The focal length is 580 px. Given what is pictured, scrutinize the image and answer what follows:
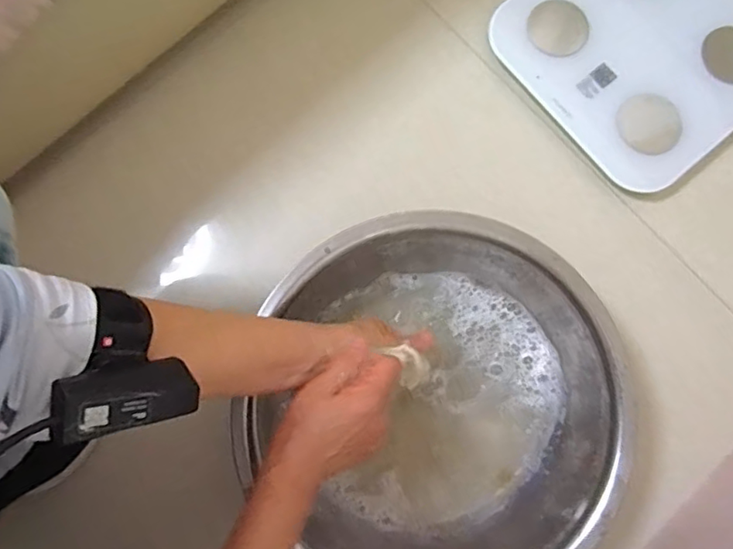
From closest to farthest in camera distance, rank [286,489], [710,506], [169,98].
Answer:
[286,489] → [710,506] → [169,98]

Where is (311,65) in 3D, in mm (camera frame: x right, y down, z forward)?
(-64, -246, 673)

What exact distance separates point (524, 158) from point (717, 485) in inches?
15.25

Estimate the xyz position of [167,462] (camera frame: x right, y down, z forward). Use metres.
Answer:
(-0.226, 0.214, 0.686)

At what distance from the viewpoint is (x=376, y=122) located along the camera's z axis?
25.86 inches

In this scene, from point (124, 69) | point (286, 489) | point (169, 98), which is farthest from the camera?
point (169, 98)

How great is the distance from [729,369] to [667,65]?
334 millimetres

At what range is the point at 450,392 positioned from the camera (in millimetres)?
590

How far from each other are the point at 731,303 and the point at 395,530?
1.365ft

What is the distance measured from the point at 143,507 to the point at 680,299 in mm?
628

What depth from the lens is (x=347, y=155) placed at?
0.658 m

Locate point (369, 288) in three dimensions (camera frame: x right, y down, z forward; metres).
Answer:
(0.004, 0.014, 0.600)

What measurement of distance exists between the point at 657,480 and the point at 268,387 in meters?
0.413

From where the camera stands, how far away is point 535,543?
0.503m

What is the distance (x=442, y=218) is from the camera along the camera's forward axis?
1.714 feet

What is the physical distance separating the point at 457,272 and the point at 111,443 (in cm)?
43.4

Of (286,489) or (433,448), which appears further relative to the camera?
(433,448)

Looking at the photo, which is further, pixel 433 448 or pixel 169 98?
pixel 169 98

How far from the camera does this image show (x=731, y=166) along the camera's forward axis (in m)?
0.623

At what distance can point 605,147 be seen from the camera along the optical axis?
24.13 inches

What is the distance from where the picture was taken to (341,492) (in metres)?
0.580

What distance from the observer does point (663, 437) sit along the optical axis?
0.578 meters

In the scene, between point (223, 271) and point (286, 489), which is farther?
point (223, 271)
